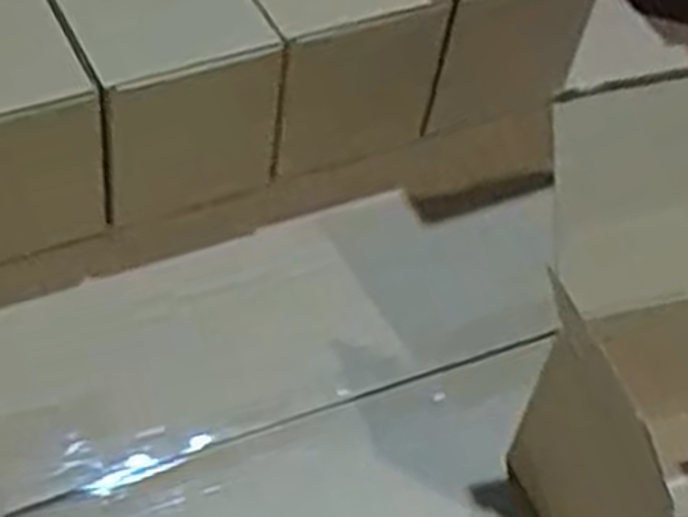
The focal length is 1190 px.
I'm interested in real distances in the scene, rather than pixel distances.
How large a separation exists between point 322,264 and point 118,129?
12.0 cm

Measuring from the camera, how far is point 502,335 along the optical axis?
59.0 cm

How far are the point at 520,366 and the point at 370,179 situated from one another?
0.474 ft

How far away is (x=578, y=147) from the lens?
0.458m

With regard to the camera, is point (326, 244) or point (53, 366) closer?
point (53, 366)

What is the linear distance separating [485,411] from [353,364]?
0.211ft

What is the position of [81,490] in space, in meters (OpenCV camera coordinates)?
(-0.114, 0.101, 0.504)

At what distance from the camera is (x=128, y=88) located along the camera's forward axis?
53.7 centimetres

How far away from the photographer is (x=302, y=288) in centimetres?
58.4

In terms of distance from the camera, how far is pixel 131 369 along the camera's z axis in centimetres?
54.3

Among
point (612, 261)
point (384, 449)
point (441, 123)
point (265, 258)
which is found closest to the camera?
point (612, 261)

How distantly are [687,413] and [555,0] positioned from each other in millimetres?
223

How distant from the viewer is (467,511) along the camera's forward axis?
0.523 meters

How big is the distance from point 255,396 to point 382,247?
0.372ft

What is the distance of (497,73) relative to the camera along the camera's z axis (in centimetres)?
65.0

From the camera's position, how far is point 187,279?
1.911 feet

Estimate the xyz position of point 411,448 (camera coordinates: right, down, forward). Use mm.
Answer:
(30, 86, 540)

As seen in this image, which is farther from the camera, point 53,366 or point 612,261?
point 53,366

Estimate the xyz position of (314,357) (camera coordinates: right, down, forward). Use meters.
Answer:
(-0.014, 0.046, 0.557)

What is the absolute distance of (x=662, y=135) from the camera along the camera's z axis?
471mm

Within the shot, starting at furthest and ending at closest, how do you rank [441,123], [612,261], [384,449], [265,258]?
1. [441,123]
2. [265,258]
3. [384,449]
4. [612,261]

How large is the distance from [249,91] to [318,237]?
0.266 feet

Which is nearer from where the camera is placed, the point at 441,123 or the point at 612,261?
the point at 612,261
